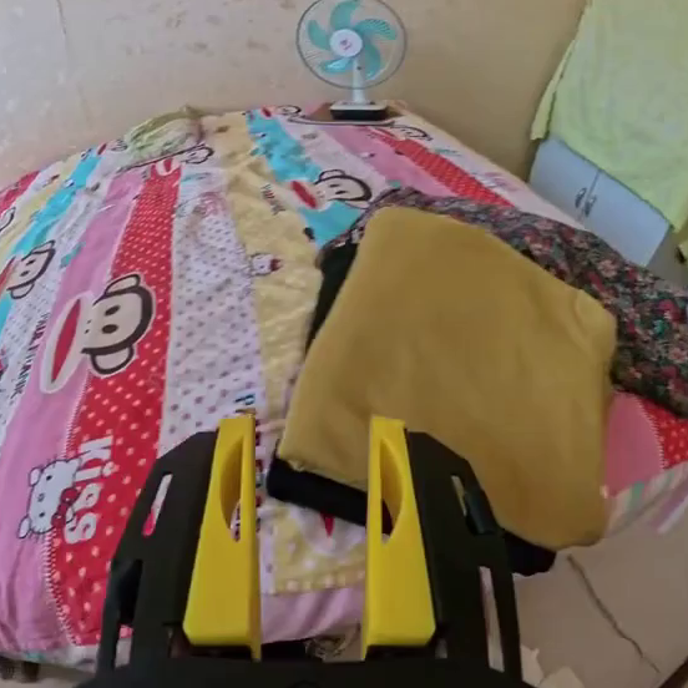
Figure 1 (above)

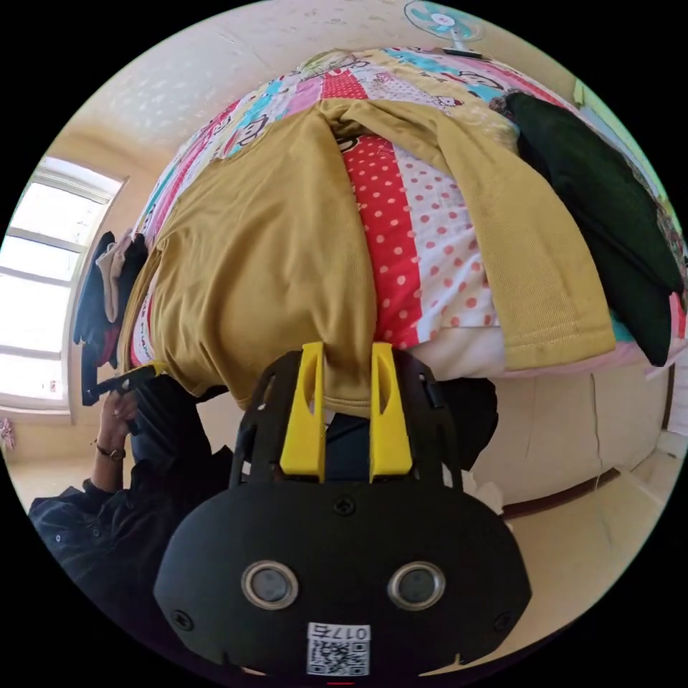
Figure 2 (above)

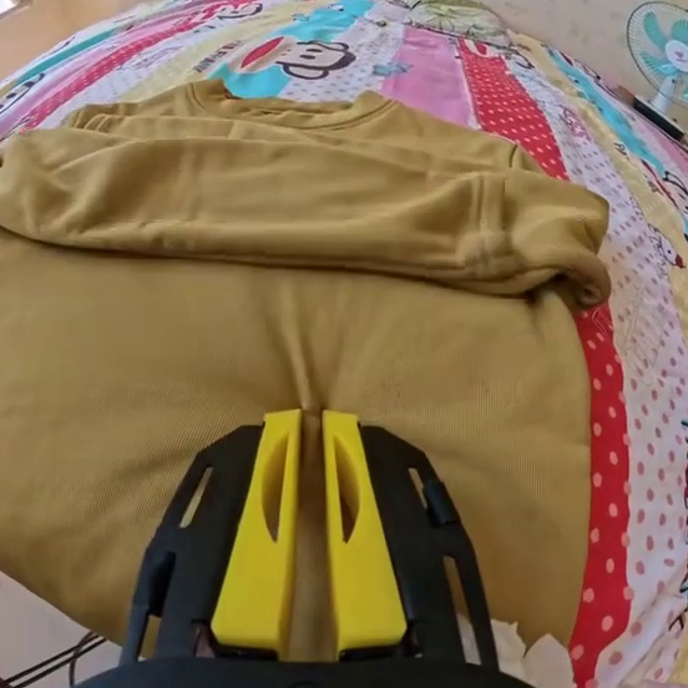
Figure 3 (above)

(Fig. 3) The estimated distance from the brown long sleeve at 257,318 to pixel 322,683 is 17.3 cm.
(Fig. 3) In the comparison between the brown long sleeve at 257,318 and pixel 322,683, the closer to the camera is pixel 322,683.
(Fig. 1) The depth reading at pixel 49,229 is 70.2 cm.
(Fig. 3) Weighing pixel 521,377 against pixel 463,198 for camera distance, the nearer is pixel 521,377.
